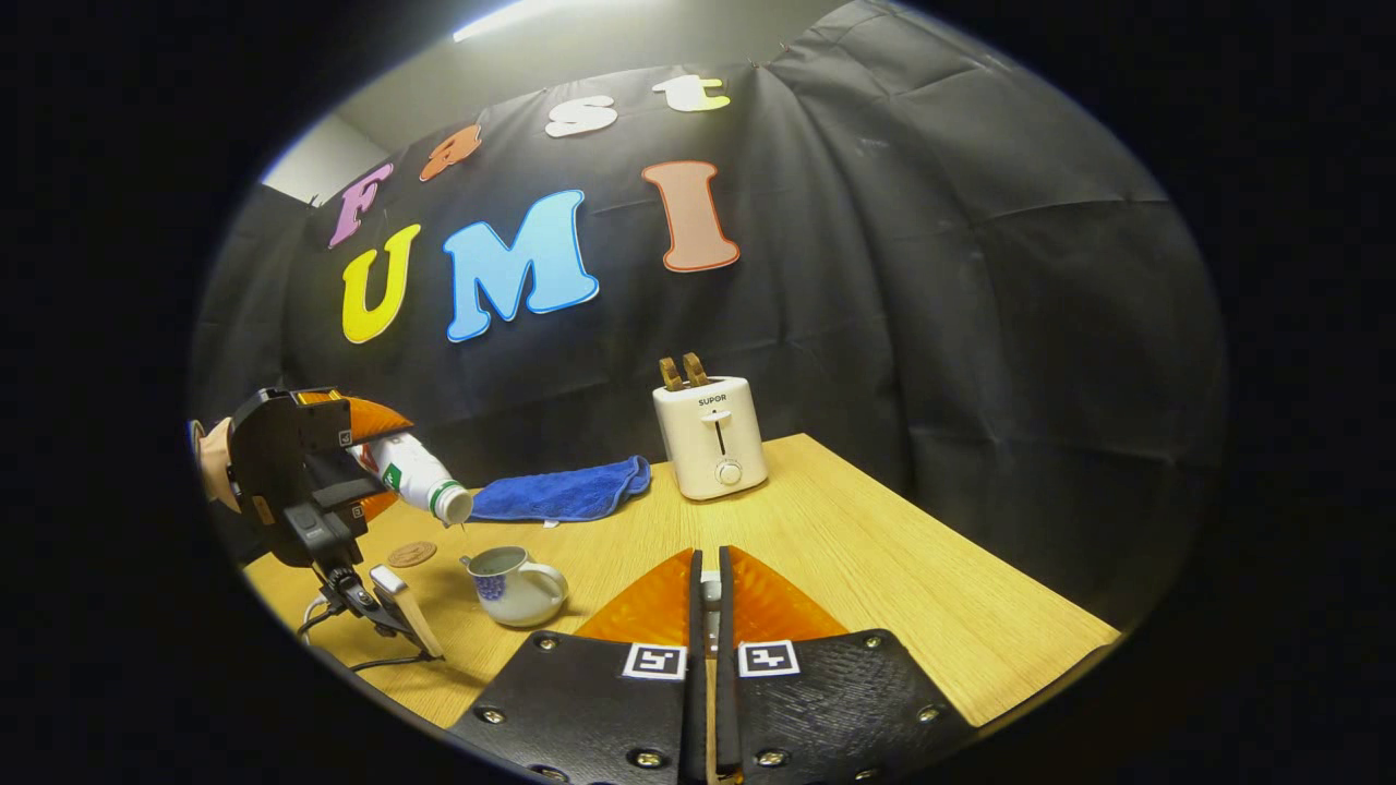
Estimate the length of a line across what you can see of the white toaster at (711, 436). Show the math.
Physical size ≈ 12.7 cm
Opposite edges: (665, 447), (758, 426)
Size in pixels = √((758 - 665)² + (447 - 426)²) = 95 px
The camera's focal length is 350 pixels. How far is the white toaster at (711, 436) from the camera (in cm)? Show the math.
Distance from the camera = focal length · physical size / size in pixels = 350 · 12.7 / 95 = 46.8 cm
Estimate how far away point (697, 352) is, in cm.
69.5
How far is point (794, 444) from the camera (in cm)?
62.7
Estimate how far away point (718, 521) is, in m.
0.380
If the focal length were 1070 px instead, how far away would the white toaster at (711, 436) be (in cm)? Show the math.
Distance from the camera = focal length · physical size / size in pixels = 1070 · 12.7 / 95 = 143.0 cm
